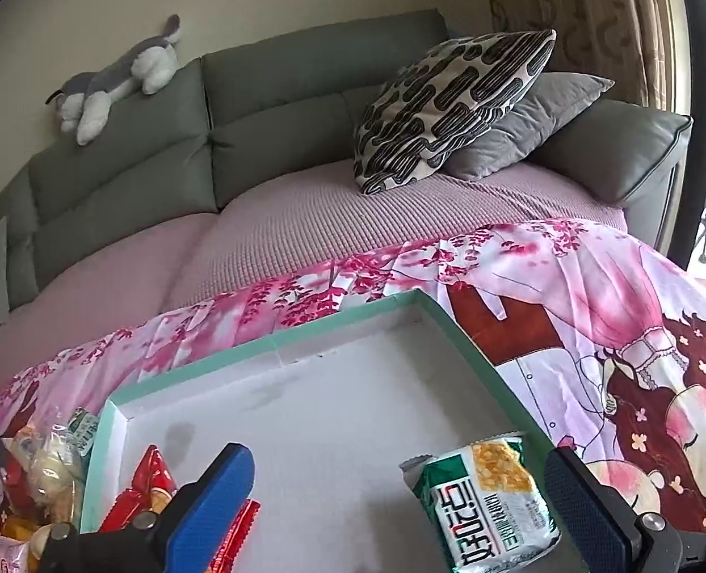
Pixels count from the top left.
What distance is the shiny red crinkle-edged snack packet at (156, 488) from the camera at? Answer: 13.6 cm.
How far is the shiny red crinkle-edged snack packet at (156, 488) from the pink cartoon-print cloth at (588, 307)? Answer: 34.0 cm.
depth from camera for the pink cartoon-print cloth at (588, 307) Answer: 25.3 cm.
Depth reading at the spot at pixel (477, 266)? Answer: 33.9 cm.
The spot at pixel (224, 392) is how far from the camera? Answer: 25.7 cm.
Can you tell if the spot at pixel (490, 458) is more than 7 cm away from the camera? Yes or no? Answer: Yes.
